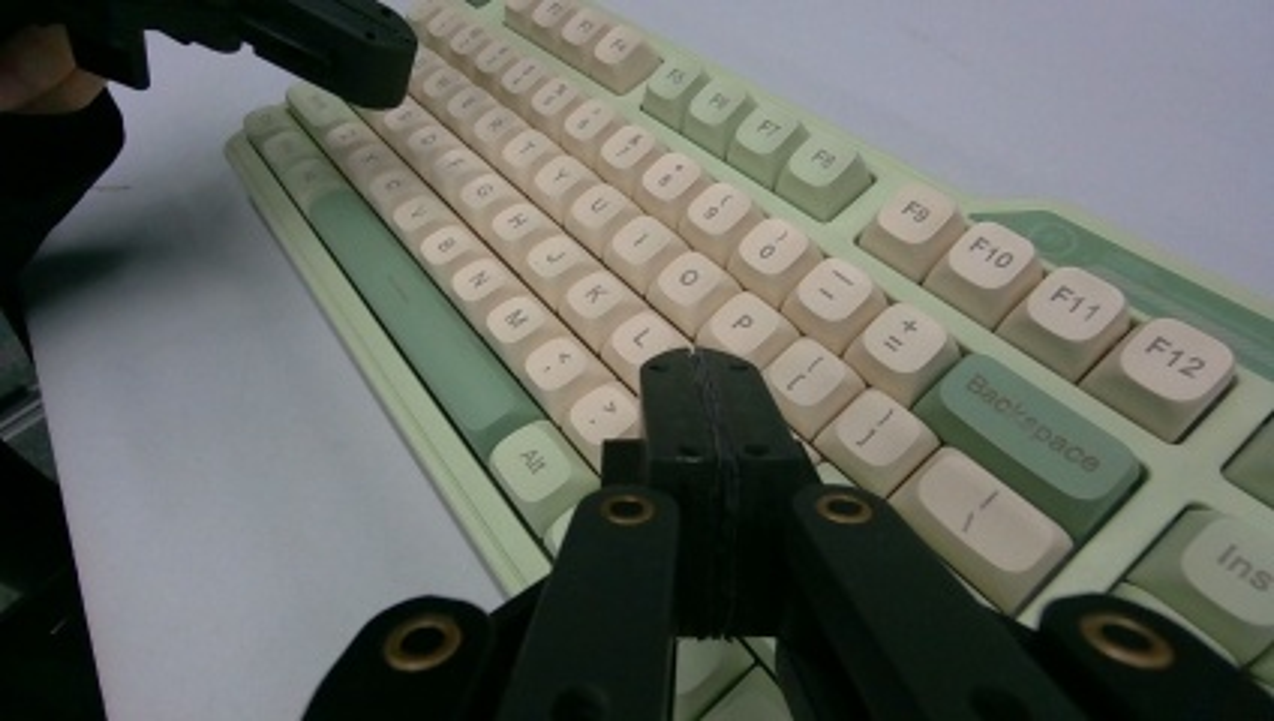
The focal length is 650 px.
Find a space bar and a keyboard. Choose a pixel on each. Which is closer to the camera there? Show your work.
Space bar: pixel (488, 407), depth: about 15.1 cm
Keyboard: pixel (596, 211), depth: about 17.5 cm
Depths: 15.1 < 17.5
Closer to the camera: space bar
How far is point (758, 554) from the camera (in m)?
0.07
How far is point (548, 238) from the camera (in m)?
0.17
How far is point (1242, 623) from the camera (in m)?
0.10
